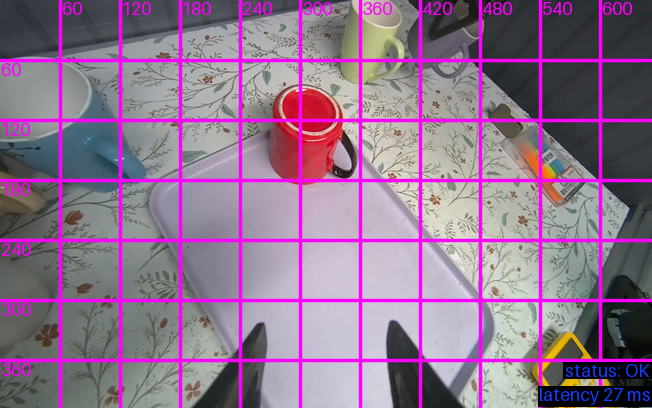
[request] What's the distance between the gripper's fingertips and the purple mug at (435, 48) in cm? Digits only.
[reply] 43.9
